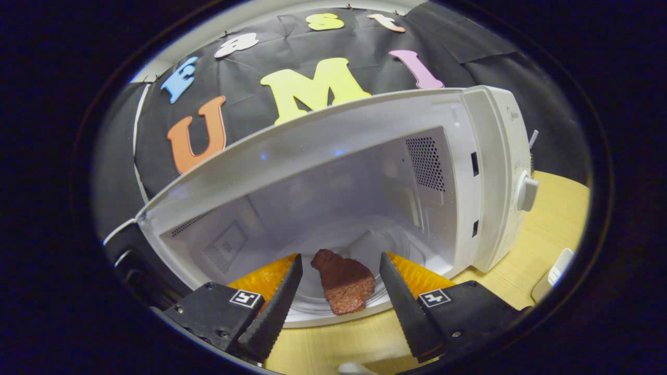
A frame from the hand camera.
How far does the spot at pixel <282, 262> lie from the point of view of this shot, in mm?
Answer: 125 mm
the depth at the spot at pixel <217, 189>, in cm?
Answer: 8.1 cm
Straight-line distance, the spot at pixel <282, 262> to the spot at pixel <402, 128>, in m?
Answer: 0.144 m
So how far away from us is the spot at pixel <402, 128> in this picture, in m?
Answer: 0.083 m
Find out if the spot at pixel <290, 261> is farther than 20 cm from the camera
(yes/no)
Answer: No
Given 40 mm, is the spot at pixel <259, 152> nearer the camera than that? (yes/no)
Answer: No
